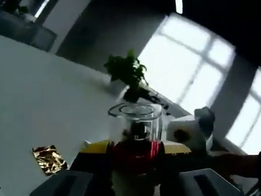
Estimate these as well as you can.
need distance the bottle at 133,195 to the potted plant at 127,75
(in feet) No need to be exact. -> Roughly 3 ft in a straight line.
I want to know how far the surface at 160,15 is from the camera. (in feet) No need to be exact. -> Its depth is about 7 ft.
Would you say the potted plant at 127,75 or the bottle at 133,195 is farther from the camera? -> The farther one is the potted plant.
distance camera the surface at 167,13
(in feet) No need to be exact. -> Around 7 ft.
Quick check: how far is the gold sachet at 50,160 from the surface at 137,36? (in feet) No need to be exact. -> That's roughly 8 ft.
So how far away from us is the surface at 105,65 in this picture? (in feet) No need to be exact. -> Roughly 3 ft.
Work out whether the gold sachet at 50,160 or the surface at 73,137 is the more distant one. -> The surface at 73,137 is more distant.
